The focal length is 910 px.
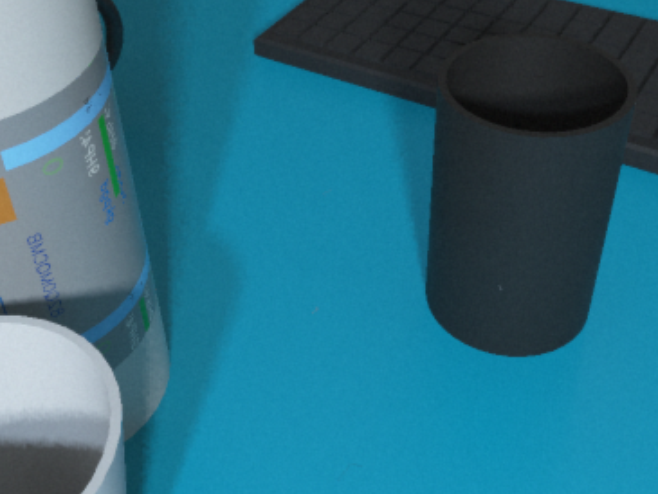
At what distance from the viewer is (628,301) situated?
39.9 cm

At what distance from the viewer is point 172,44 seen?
571 millimetres

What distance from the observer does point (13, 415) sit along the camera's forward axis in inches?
11.32

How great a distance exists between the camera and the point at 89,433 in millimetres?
280

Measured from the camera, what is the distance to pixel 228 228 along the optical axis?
1.441 ft

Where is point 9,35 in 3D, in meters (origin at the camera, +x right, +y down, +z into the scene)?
(-0.083, -0.055, 0.229)

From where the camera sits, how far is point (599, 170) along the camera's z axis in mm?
319

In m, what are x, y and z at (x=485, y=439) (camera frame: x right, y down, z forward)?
(0.058, 0.071, 0.349)

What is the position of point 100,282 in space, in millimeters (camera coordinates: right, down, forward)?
(-76, 12, 298)

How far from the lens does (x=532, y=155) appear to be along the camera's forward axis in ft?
1.012

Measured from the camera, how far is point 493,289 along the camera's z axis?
1.164 ft

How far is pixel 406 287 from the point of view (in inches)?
16.04
